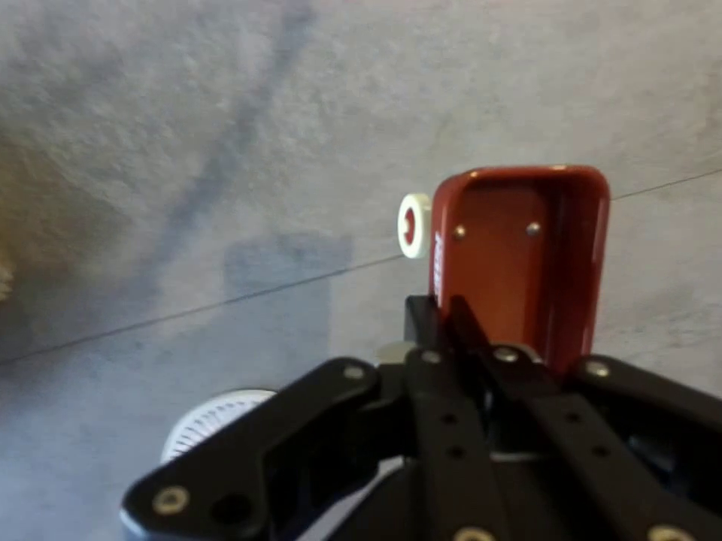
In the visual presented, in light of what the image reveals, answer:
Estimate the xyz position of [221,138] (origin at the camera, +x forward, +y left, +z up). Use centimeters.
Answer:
(28.3, 7.2, 6.8)

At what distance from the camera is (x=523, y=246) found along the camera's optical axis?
176 millimetres

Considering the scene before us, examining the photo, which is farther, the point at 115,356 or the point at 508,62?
the point at 115,356

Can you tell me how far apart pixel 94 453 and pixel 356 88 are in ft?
0.891

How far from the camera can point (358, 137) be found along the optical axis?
0.293 m

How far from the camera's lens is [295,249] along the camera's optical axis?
12.25 inches

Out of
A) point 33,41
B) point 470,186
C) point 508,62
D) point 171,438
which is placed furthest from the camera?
point 171,438

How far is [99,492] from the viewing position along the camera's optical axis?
0.349 meters

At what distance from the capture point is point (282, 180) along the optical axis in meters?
0.296

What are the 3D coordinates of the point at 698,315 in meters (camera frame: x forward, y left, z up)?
(0.365, -0.216, -0.029)

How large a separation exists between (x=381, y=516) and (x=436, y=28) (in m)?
0.254

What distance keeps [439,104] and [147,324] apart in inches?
8.03

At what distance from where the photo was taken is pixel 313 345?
1.099 feet

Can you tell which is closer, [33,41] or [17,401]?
[33,41]

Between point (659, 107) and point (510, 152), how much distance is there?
8.5 cm

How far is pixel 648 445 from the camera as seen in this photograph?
0.370ft

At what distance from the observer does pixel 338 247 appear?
1.032 feet

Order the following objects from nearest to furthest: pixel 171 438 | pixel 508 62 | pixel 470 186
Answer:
pixel 470 186, pixel 508 62, pixel 171 438

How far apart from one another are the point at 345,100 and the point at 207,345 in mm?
161

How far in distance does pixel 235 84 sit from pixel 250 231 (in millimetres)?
77

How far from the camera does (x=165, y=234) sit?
297 millimetres

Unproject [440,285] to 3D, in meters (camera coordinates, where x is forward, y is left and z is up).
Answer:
(0.162, -0.023, -0.004)
